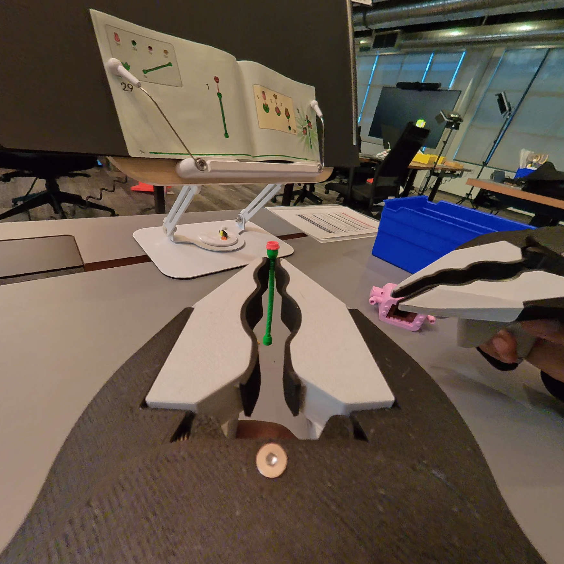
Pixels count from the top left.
viewer distance to the open instruction booklet seen at (208, 101) ... 25.6 centimetres.
viewer distance to the blue bin seen at (435, 232) ... 41.2 centimetres.
viewer distance to the white stand seen at (201, 255) ... 37.8 centimetres.
viewer distance to point (525, 368) ... 29.9 centimetres.
